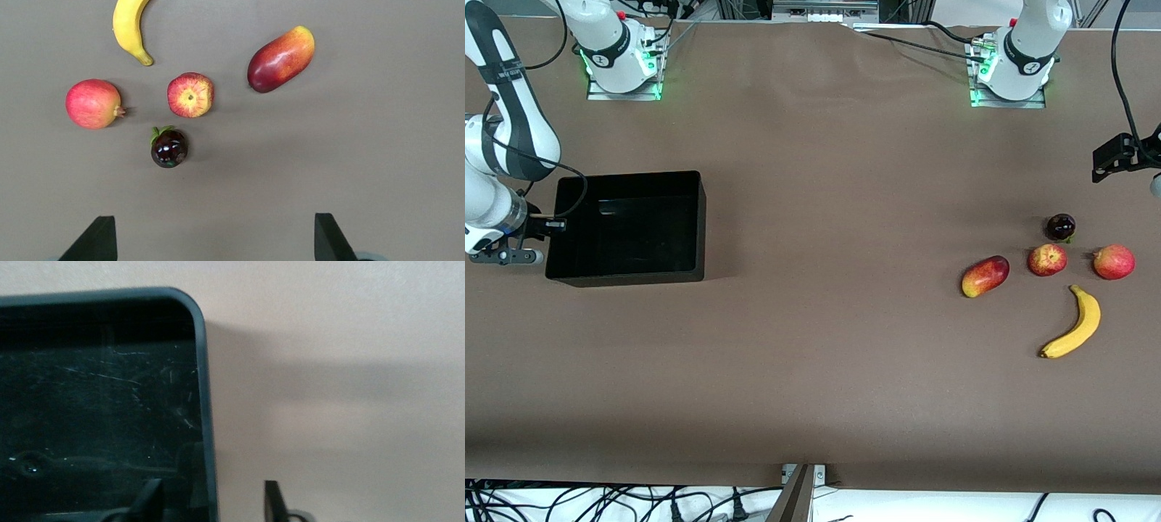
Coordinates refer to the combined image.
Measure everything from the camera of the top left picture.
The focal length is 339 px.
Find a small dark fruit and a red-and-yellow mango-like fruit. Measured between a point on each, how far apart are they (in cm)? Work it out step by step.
Small dark fruit: pixel (169, 148), depth ≈ 52.4 cm
Red-and-yellow mango-like fruit: pixel (280, 59), depth ≈ 49.5 cm
Difference across the image ≈ 21.6 cm
Depth difference = 52.4 - 49.5 = 2.9 cm
Distance = √(difference across the image² + depth difference²) = √(21.6² + 2.9²) = 21.8 cm
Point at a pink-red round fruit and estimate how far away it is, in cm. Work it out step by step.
Location: (93, 104)
Edge pixels: (85, 80), (101, 128)
Size in the image = √((101 - 85)² + (128 - 80)²) = 51 px
Actual size ≈ 7.5 cm
Depth = focal length × actual size / size in the image = 339 × 7.5 / 51 = 49.9 cm
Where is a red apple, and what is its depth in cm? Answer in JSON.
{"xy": [191, 96], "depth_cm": 49.5}
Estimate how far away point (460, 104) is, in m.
0.57
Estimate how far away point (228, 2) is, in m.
0.53
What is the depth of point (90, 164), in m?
0.58
